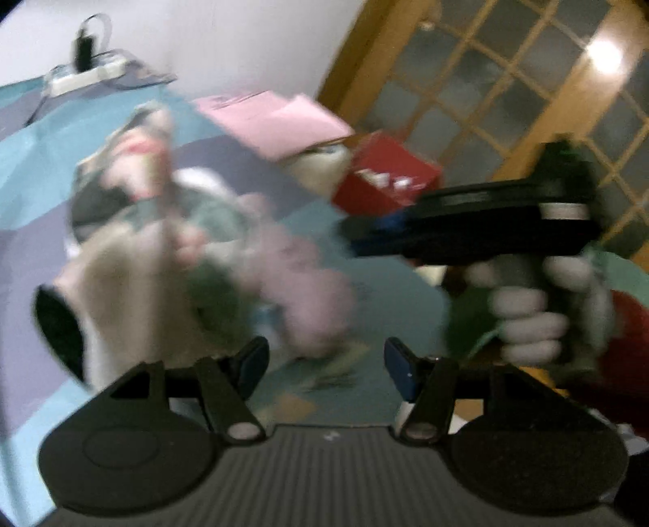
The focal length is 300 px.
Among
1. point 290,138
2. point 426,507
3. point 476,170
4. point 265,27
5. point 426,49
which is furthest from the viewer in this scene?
point 476,170

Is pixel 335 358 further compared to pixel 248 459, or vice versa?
pixel 335 358

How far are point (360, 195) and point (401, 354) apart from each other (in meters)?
0.398

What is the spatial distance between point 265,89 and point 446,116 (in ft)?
2.620

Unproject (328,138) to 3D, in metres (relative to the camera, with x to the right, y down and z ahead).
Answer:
(-0.012, -0.314, 0.681)

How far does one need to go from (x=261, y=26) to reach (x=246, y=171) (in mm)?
695

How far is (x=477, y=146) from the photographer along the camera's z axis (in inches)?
46.81

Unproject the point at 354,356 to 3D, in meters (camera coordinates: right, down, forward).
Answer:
(0.019, 0.078, 0.262)

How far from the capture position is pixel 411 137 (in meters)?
1.318

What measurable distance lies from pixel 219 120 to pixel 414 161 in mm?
454

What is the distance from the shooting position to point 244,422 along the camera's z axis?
0.203 feet

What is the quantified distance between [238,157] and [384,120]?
1169mm

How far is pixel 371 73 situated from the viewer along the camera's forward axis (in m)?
1.207

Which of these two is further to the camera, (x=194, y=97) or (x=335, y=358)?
(x=194, y=97)

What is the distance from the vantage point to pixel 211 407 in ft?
0.220

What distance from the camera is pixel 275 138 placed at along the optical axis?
0.566 metres

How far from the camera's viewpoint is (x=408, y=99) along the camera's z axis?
1.221 metres

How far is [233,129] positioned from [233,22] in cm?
41.6

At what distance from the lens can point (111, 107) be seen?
330 mm

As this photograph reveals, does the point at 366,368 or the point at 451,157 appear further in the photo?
the point at 451,157

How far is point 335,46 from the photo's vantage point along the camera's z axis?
1048 mm

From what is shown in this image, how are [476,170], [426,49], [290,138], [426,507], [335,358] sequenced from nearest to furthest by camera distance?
1. [426,507]
2. [335,358]
3. [290,138]
4. [426,49]
5. [476,170]

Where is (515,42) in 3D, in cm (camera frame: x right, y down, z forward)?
(75.6, -93.9, 81.2)
